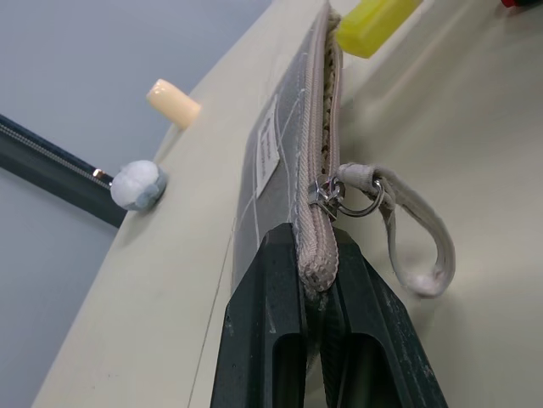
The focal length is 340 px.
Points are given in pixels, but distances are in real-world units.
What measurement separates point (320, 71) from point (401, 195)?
0.061 m

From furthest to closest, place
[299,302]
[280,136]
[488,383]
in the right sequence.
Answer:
[280,136]
[488,383]
[299,302]

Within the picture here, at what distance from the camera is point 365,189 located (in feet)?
0.262

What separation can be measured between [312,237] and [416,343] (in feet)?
0.093

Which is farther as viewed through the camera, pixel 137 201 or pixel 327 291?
pixel 137 201

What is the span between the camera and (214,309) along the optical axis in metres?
0.221

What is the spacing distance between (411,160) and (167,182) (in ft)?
1.382

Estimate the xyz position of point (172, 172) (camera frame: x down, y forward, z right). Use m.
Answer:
(-0.050, 0.522, -0.153)

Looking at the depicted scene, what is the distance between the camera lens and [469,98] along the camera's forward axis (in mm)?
148

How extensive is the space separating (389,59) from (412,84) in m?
0.040

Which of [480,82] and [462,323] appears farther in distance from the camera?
[480,82]

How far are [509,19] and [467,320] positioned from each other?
0.143m

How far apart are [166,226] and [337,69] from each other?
313 mm

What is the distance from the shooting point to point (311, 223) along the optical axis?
7.8cm

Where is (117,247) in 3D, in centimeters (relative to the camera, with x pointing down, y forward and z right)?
(6.9, 52.7, -24.2)

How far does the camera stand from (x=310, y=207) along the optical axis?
0.082 metres

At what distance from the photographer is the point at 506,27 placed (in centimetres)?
15.4

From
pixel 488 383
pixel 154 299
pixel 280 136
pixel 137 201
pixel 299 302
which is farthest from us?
pixel 137 201

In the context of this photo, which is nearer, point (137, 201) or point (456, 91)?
point (456, 91)

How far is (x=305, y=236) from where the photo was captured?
0.075m

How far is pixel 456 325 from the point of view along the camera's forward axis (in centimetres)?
10.0

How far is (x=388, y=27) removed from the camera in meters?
0.161

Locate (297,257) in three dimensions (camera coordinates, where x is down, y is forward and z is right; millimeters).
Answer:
(11, 73, 6)
